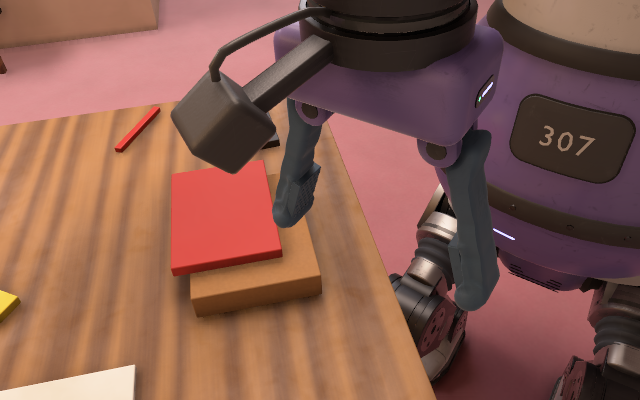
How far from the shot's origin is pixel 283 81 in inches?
7.31

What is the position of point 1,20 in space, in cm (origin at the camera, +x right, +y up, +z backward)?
(-154.2, 86.9, -258.8)

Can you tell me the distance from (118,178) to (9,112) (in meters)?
1.73

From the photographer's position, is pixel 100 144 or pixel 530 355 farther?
pixel 530 355

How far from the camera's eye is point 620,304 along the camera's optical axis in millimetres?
873

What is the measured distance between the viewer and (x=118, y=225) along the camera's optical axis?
0.75 m

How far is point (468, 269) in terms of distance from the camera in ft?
0.84

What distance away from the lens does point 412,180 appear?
5.826ft

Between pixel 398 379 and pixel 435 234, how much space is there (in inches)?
19.33

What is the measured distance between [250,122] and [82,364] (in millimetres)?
515

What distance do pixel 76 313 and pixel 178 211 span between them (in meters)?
0.17

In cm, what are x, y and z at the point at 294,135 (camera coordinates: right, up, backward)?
(-1.3, 3.3, -27.2)

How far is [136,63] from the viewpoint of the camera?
2.49 metres

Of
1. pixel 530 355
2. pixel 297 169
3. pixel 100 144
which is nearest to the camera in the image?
pixel 297 169

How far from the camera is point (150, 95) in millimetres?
2267

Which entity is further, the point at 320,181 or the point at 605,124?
the point at 320,181

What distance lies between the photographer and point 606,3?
50.1 centimetres

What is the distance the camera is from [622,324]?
0.87m

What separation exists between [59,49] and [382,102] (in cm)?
285.1

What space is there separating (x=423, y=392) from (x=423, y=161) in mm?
1372

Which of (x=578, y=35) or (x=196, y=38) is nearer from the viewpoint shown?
(x=578, y=35)

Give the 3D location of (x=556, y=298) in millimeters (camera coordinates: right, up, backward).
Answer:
(617, -257, -1395)

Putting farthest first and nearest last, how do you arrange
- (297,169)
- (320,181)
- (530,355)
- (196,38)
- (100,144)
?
(196,38)
(530,355)
(100,144)
(320,181)
(297,169)
